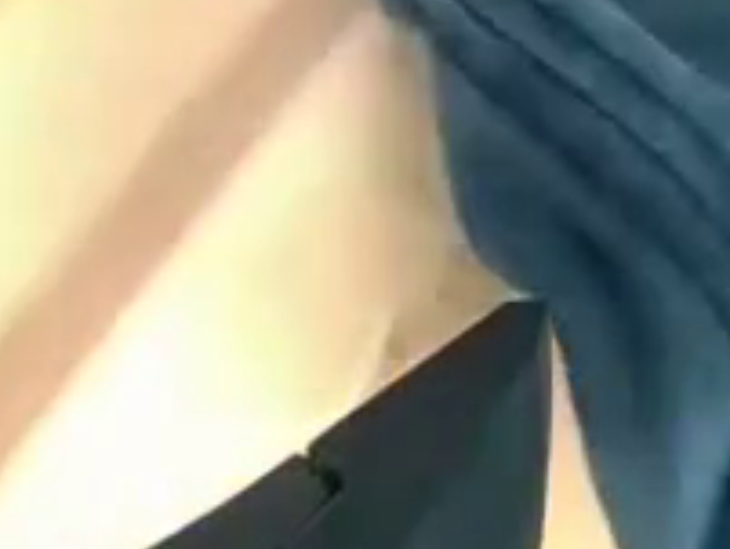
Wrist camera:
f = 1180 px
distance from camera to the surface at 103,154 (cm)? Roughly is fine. Estimated at 19 cm.
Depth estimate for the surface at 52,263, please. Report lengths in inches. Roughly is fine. Depth: 7 in.
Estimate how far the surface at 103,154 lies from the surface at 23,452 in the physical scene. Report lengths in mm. Somewhere around 44 mm.
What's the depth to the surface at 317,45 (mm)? That's 193 mm.
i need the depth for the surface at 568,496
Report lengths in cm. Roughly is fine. Roughly 18 cm from the viewpoint.
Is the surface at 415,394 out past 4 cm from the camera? yes
